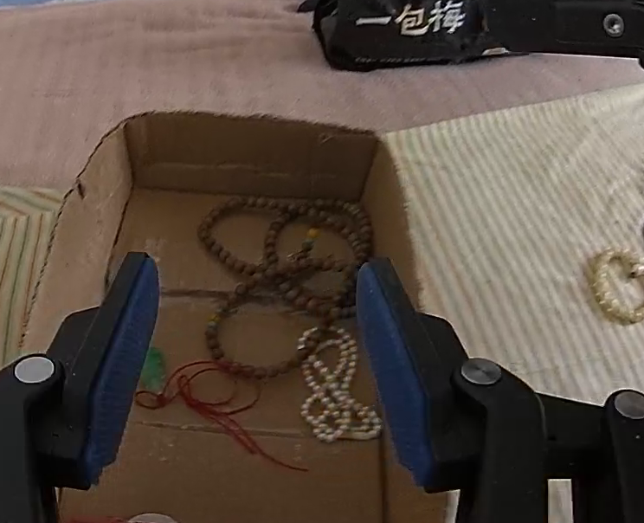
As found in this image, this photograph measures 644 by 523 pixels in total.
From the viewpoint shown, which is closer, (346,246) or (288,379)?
(288,379)

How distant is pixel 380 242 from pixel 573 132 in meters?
0.244

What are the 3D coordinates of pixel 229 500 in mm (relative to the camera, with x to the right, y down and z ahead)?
(-40, 117, 237)

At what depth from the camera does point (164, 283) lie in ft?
0.981

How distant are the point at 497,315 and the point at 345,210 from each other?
4.64 inches

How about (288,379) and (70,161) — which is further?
(70,161)

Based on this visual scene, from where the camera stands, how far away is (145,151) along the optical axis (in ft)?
1.043

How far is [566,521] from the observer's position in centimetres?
24.4

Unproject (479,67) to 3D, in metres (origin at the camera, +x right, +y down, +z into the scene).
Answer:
(0.158, -0.180, 0.482)

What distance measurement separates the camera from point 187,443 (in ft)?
0.821

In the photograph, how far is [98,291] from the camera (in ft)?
0.932

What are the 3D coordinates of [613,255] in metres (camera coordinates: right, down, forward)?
(0.211, 0.007, 0.349)

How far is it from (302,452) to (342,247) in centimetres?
13.0

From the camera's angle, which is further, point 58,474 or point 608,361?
point 608,361

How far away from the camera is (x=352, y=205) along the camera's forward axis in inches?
13.57

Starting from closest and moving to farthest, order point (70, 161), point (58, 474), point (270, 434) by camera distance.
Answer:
1. point (58, 474)
2. point (270, 434)
3. point (70, 161)

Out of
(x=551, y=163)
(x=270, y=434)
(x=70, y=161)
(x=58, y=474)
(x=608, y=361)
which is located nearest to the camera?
(x=58, y=474)

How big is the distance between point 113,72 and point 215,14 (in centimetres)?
13.6

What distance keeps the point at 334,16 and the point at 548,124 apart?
212mm

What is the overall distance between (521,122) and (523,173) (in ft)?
0.211

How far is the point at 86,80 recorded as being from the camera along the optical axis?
0.413m

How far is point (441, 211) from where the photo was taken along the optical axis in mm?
364

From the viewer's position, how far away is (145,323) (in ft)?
0.346
